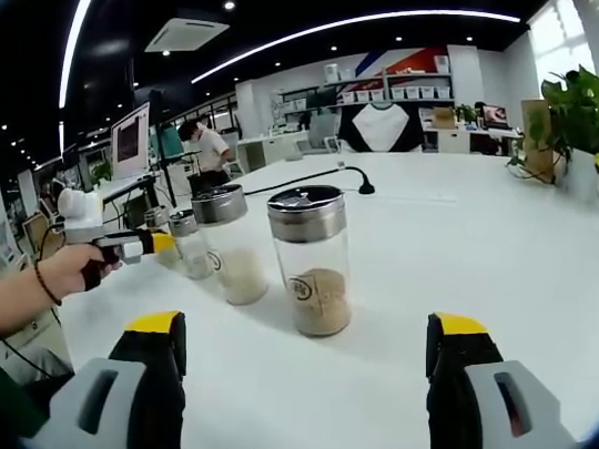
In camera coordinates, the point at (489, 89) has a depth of 2.860 meters.
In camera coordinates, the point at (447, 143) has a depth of 2.103 meters.
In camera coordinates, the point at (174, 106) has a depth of 1.603 meters.
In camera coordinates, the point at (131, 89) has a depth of 0.619 meters.
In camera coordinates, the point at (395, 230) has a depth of 0.336 meters.
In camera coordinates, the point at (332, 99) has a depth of 3.422 meters.
